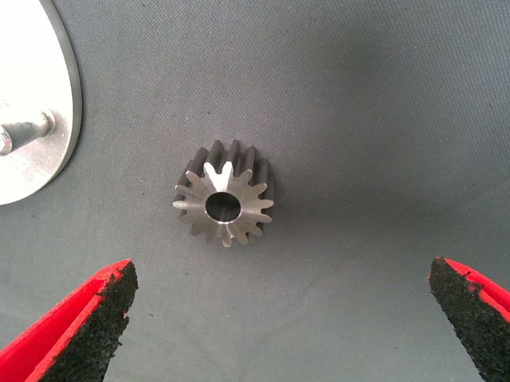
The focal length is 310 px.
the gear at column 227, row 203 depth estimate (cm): 13.6
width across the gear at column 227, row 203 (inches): 1.5
